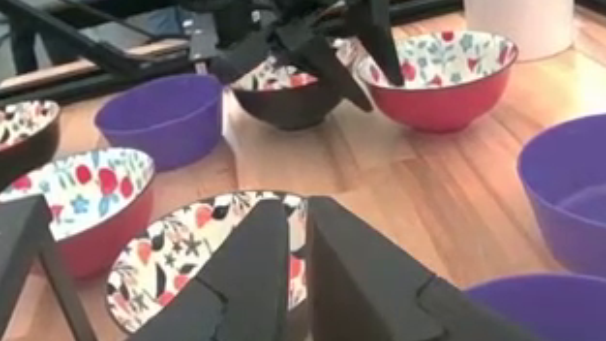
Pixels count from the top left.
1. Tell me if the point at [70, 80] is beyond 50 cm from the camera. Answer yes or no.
yes
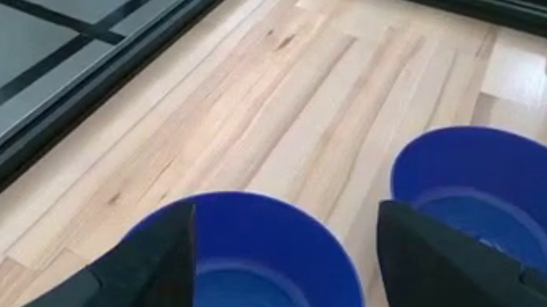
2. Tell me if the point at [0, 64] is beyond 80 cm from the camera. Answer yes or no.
yes
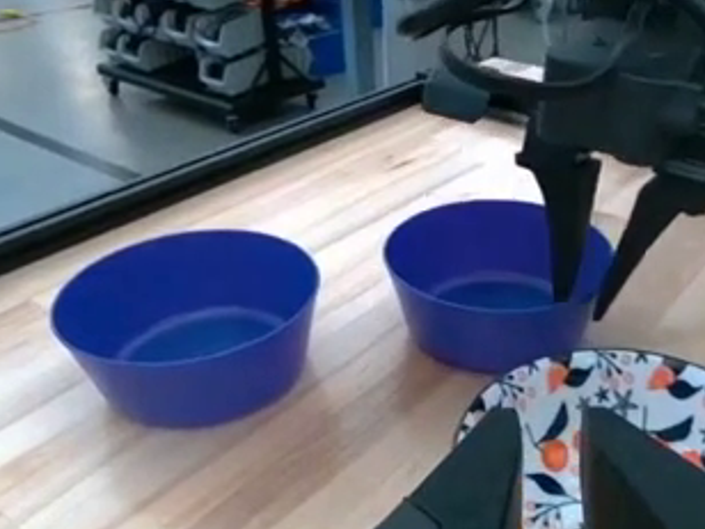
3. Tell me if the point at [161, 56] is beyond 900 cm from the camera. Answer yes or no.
no
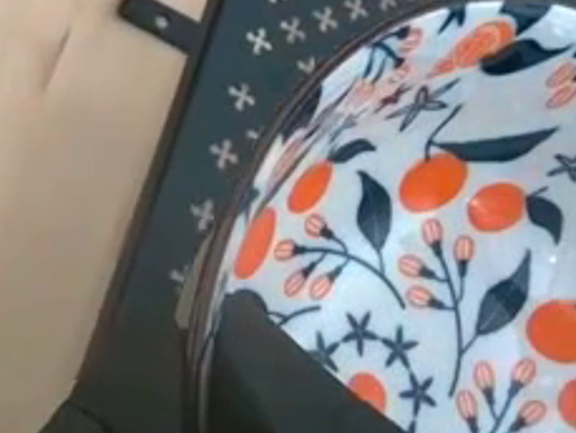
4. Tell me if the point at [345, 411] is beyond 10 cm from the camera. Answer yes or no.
no
